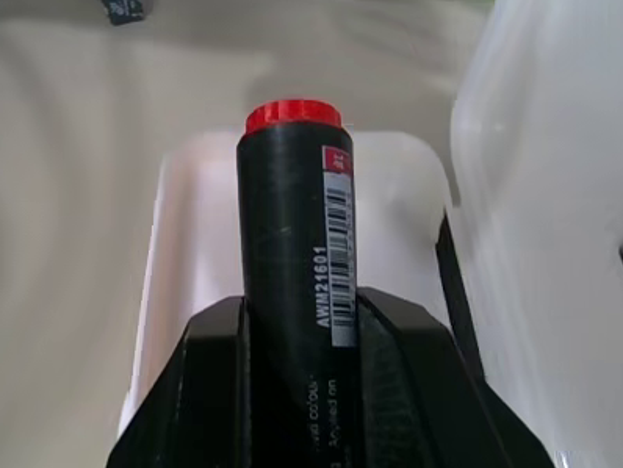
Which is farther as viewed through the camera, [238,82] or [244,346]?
[238,82]

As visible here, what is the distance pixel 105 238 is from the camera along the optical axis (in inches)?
7.42

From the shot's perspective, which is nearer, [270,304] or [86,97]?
[270,304]

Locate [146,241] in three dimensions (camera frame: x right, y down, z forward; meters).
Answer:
(-0.051, 0.002, 0.188)

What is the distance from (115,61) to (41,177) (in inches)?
2.62

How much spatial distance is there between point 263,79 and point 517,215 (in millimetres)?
116

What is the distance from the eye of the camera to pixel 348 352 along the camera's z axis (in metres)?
0.087

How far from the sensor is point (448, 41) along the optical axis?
261 mm

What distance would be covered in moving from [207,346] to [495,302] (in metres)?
0.117

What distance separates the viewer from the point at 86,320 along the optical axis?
6.68 inches

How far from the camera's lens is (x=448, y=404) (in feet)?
0.219

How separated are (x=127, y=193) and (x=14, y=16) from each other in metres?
0.125

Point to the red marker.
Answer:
(291, 213)

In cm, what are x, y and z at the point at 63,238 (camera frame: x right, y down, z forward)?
(-7.8, 0.1, 18.8)

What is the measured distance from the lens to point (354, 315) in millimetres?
90

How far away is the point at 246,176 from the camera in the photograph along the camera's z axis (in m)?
0.097

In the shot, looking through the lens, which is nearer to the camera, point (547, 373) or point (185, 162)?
point (547, 373)

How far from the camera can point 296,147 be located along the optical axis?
9.2 cm
